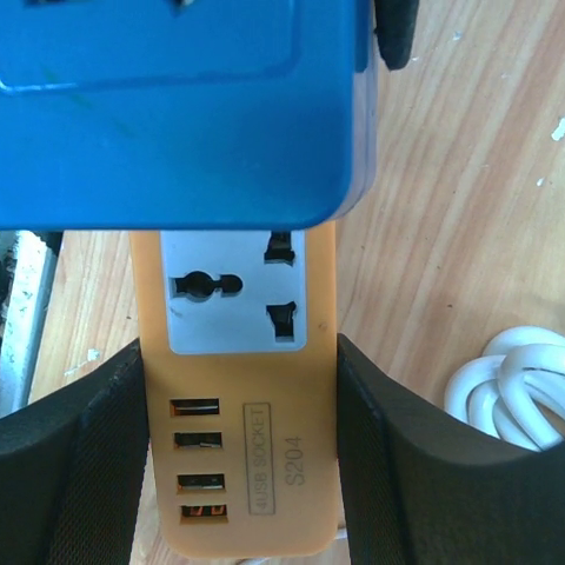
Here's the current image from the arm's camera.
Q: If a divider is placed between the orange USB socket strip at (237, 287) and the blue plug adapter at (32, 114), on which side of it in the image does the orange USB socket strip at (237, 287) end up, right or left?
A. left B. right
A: B. right
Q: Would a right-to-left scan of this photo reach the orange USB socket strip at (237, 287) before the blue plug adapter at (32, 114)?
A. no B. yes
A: B. yes
